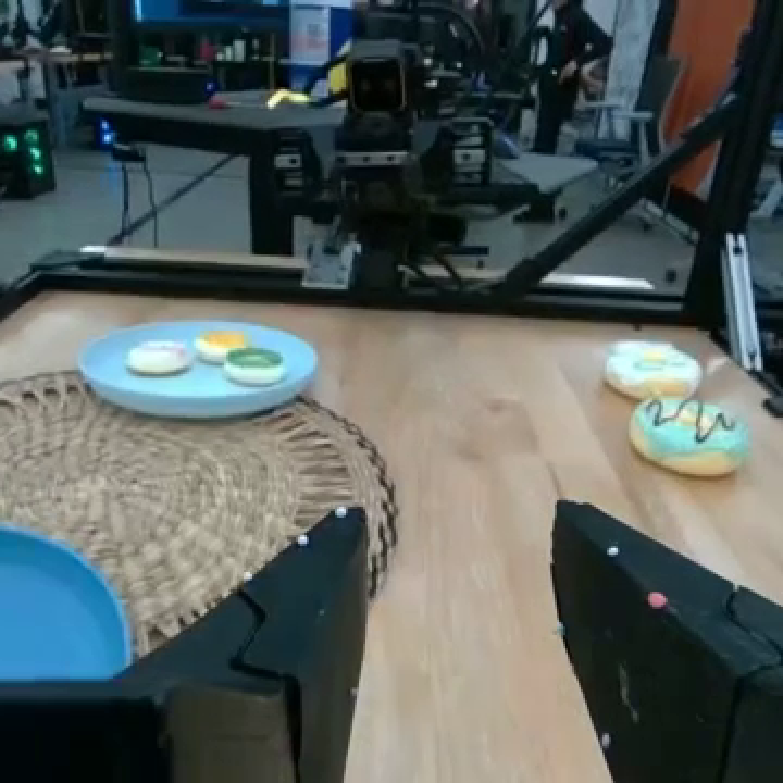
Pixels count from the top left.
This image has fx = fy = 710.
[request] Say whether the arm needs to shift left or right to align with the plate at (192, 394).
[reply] Left
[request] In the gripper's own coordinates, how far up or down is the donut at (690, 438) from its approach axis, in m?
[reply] 0.137 m down
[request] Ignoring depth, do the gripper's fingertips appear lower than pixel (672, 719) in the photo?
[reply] No
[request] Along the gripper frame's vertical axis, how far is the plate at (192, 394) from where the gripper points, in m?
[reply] 0.111 m down
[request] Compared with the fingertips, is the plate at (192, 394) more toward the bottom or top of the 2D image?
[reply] Top
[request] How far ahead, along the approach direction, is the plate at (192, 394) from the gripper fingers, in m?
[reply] Around 0.371 m
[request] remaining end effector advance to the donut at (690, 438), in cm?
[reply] Around 35.5 cm
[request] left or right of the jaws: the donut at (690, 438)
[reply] Right
